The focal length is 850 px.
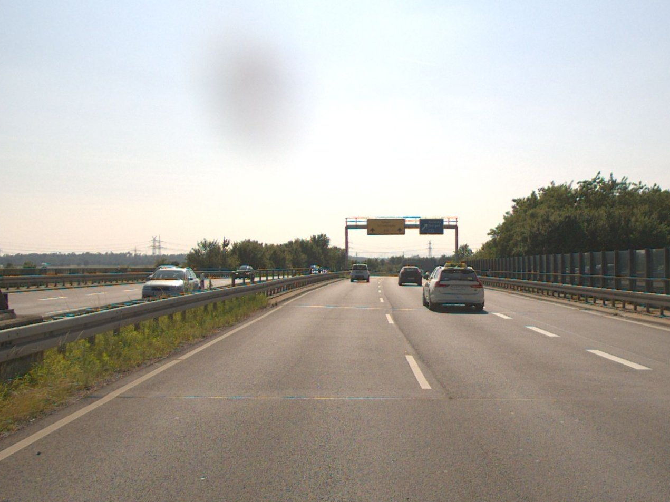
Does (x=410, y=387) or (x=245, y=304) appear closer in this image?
(x=410, y=387)

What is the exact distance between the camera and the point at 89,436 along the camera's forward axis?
774 cm

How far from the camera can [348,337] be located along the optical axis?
1798 cm

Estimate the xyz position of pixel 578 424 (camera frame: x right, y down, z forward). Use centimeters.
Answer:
(238, 162, 816)

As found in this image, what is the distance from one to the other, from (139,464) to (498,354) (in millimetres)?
9339

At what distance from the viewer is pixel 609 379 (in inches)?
454

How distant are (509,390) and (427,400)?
1335 millimetres

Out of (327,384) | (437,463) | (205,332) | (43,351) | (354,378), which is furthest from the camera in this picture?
(205,332)

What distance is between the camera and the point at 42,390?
9149 mm

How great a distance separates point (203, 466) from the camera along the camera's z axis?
648 cm

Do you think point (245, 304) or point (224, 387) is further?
point (245, 304)

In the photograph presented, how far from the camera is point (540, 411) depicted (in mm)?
8803

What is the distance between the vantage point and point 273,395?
9954mm

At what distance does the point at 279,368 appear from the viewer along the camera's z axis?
12.5m

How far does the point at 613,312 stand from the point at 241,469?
23.7 m

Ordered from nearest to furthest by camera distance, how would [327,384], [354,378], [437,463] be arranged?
[437,463] → [327,384] → [354,378]

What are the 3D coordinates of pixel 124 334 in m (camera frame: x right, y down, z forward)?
(-3.30, 1.25, 13.71)

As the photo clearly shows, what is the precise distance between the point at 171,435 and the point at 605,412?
4422mm

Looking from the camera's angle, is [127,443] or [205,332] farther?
[205,332]

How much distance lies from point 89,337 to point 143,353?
1.88m

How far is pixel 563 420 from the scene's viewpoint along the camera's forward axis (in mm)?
8430

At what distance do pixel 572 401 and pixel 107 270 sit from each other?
5857 centimetres

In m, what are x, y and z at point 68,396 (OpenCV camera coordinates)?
(-2.88, 1.51, 9.49)
